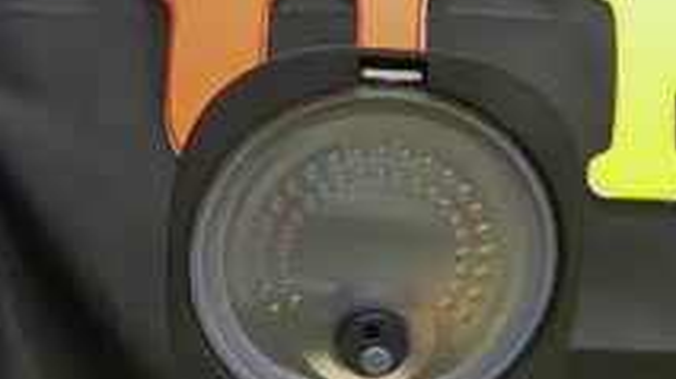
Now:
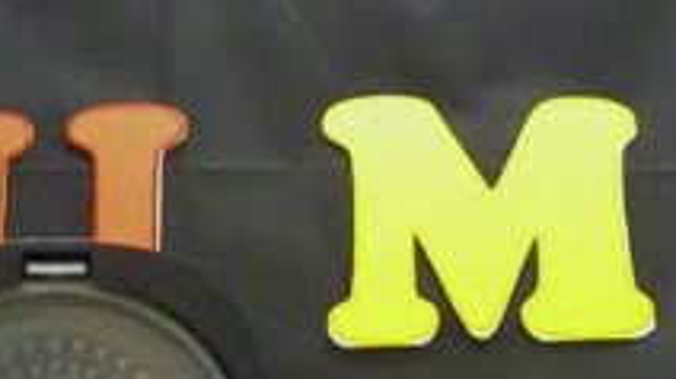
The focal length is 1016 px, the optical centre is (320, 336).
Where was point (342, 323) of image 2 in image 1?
[602, 173]
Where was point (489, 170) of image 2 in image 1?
out of view
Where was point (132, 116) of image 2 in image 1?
out of view
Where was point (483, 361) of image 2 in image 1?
out of view
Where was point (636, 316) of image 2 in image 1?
out of view
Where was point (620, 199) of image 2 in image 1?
out of view
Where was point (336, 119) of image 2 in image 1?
out of view
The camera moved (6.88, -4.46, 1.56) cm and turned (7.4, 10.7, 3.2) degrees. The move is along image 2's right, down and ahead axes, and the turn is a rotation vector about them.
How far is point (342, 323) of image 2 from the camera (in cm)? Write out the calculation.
Match in image 1: (602, 173)
Lens distortion: too large to triangulate
Estimated depth ≈ 99.2 cm
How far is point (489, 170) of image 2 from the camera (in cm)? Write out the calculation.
Match in image 1: out of view, so can't triangulate
Estimated depth ≈ 100.8 cm
